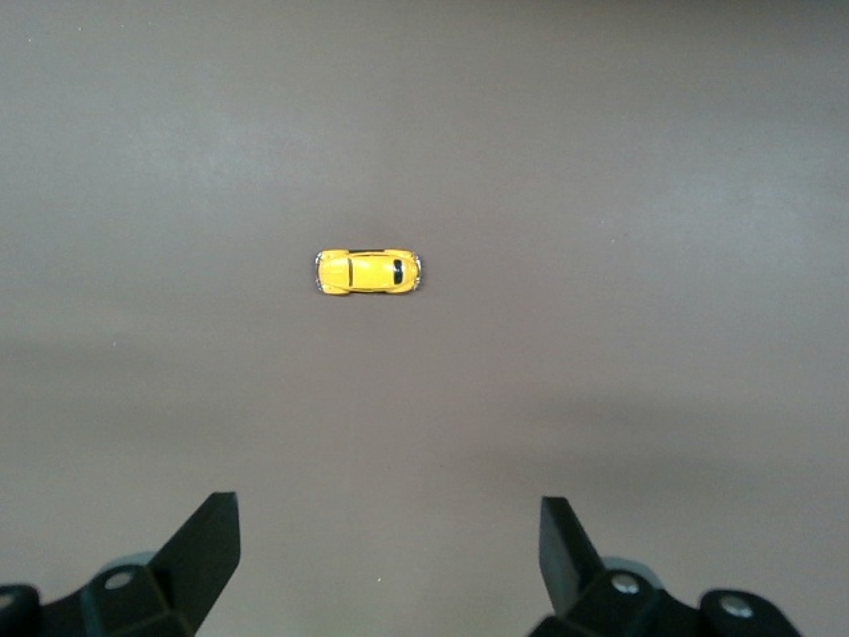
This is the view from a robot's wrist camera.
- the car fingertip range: 0.396m
